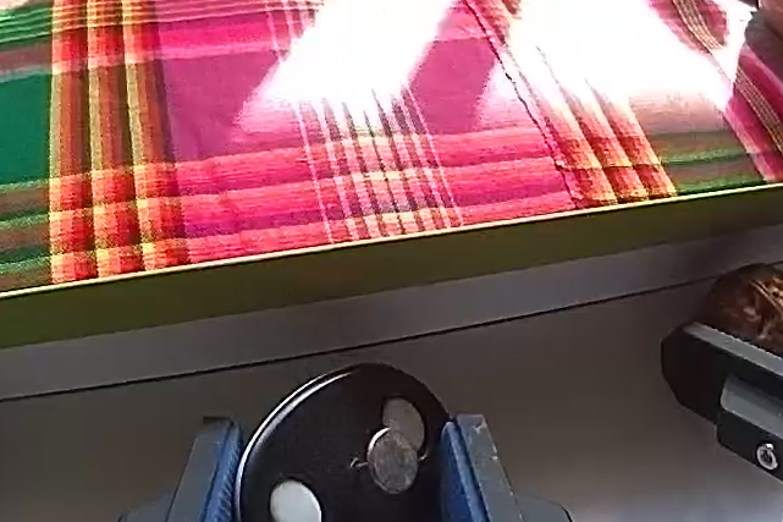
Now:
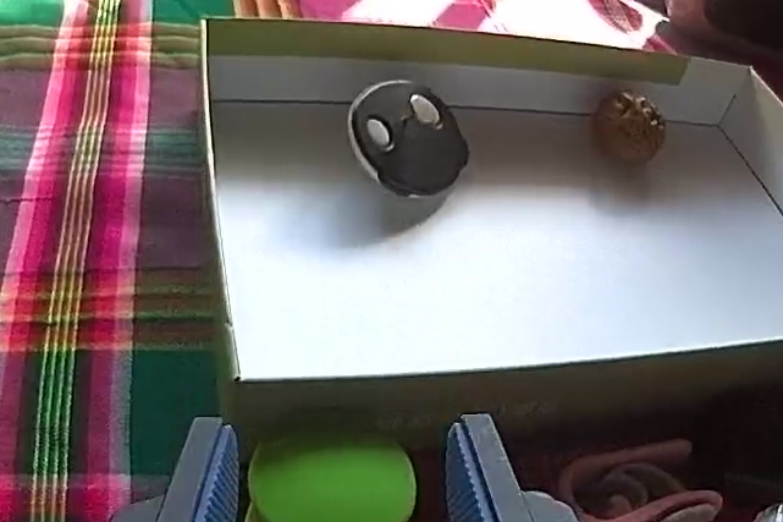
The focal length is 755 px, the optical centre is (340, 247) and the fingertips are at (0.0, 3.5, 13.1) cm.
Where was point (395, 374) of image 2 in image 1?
out of view
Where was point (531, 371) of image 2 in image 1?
out of view
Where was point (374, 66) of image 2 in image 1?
[292, 321]
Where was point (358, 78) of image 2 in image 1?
[260, 347]
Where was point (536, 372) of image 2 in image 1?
out of view
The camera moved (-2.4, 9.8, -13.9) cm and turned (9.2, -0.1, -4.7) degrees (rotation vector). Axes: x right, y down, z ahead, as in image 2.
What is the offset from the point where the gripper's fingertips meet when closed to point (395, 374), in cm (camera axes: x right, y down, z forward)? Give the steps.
Same point in image 1: out of view, so can't triangulate
Depth by eye: about 15.4 cm
Right of the camera = (x - centre x) * depth / focal length = (395 - 340) * 15.4 / 755 = 1.1 cm
Down from the camera = (y - centre y) * depth / focal length = (374 - 247) * 15.4 / 755 = 2.6 cm
From the fingertips = (right, down, depth) - fingertips = (1.1, 2.6, 15.4) - (0.0, 3.5, 13.1) = (1.1, -0.9, 2.3) cm
Is that point where the fingertips would close? no
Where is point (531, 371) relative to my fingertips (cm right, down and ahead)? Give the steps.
Same point in image 1: out of view, so can't triangulate
Depth by eye: about 16.3 cm
Right of the camera: about 4.3 cm
Down from the camera: about 2.8 cm
From the fingertips = (right, down, depth) - fingertips = (4.3, 2.8, 16.3) - (0.0, 3.5, 13.1) = (4.3, -0.7, 3.2) cm
Is that point where the fingertips would close? no
